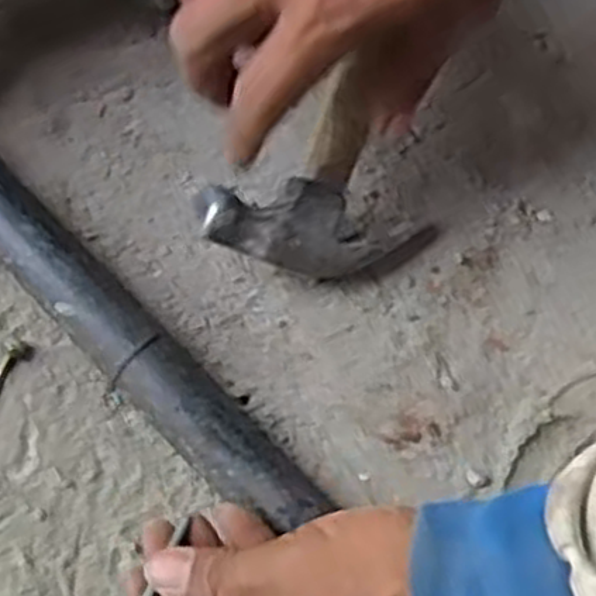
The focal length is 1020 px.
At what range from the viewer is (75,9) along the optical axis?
19.33 inches

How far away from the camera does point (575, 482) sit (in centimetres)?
31.6

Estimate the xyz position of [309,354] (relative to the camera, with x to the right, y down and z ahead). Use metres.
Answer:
(0.005, 0.025, 0.461)

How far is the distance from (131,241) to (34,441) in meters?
0.102

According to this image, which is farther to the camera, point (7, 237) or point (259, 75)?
point (7, 237)

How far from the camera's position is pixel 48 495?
0.433m

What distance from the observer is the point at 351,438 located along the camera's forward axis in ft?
1.484

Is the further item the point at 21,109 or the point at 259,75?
the point at 21,109

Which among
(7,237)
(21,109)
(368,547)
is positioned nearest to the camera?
(368,547)

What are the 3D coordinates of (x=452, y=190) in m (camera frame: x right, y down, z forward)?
(0.071, -0.050, 0.484)

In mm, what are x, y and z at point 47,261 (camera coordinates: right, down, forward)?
(-107, -16, 427)

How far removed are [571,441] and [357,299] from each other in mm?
113

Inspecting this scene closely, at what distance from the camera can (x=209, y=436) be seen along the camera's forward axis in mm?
420

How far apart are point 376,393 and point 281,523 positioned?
7.8 centimetres

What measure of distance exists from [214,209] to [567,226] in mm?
174

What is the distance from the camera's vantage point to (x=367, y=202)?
48.2 cm

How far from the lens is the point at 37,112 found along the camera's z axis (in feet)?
1.569

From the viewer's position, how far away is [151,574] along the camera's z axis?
37.4cm

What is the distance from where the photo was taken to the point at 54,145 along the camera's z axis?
0.475m

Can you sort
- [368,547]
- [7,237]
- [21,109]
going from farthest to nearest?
[21,109]
[7,237]
[368,547]

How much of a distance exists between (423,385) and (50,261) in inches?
6.82

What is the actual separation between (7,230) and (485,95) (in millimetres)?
236
